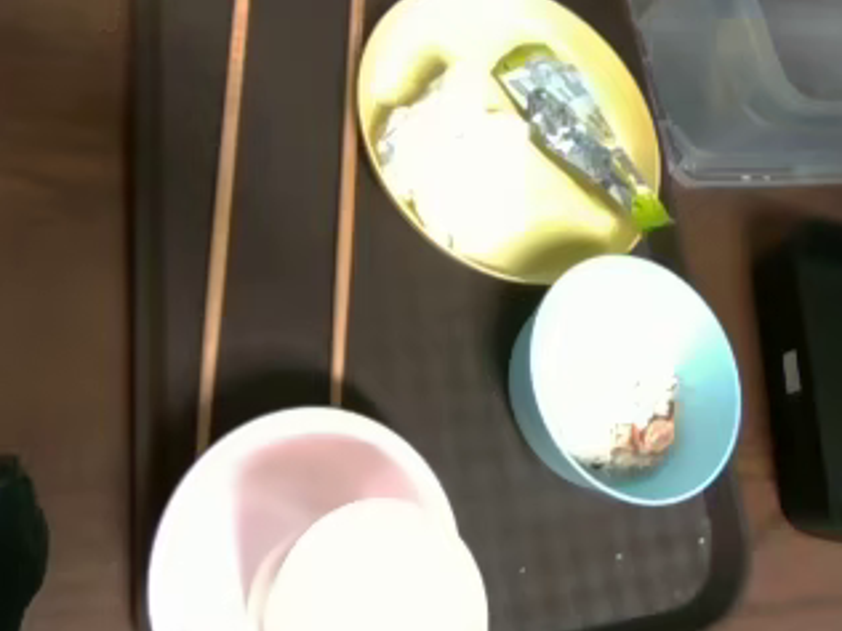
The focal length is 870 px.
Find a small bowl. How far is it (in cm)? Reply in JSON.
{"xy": [619, 315], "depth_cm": 45.9}
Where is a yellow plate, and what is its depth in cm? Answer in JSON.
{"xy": [542, 224], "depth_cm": 47.6}
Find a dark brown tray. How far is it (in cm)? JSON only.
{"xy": [614, 576], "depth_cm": 42.2}
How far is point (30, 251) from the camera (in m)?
0.369
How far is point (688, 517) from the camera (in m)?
0.451
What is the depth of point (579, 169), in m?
0.479
